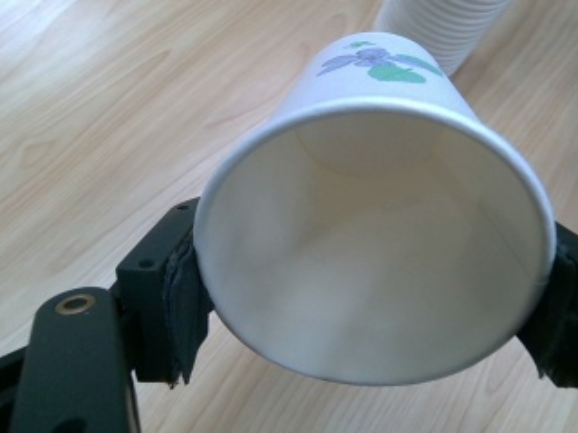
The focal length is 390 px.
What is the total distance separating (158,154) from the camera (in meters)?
0.234

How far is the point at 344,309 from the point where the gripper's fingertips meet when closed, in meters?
0.022

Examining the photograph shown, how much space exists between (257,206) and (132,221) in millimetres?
143

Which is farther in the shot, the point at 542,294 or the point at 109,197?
the point at 109,197

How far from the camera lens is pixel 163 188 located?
0.745 ft

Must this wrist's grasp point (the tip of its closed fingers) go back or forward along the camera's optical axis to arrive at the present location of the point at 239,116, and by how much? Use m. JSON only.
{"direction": "forward", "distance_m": 0.139}

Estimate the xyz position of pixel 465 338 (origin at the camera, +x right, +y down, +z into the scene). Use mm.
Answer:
(39, 27, 85)

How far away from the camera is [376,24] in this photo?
28.3 centimetres

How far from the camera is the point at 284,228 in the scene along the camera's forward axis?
10.7 cm

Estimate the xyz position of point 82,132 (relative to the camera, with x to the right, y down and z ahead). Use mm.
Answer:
(-120, -49, 232)

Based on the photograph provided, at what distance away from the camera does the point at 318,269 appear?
10.4 centimetres

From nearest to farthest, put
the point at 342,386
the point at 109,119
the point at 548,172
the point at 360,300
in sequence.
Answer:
the point at 360,300 → the point at 342,386 → the point at 109,119 → the point at 548,172

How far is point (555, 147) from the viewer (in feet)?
0.917

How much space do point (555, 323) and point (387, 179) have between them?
6.9cm

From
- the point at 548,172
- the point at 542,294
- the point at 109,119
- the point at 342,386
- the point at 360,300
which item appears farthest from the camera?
the point at 548,172

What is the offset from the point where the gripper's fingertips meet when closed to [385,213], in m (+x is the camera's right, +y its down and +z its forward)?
(0.014, -0.007, 0.008)

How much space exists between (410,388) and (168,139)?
0.198m

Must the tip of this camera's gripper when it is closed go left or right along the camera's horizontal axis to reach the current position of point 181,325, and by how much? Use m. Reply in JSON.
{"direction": "left", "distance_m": 0.036}

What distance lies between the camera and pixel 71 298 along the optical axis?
0.069 m

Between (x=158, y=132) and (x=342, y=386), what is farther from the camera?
(x=158, y=132)

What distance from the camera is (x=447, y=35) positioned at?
243mm

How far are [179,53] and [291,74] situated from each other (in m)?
0.075

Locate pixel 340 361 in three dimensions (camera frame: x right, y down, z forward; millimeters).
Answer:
(12, 34, 90)

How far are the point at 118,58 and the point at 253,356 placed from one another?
0.662 ft

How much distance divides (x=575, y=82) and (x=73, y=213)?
0.377 m

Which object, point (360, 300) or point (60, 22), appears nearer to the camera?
point (360, 300)

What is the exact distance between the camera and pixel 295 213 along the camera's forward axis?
0.114m
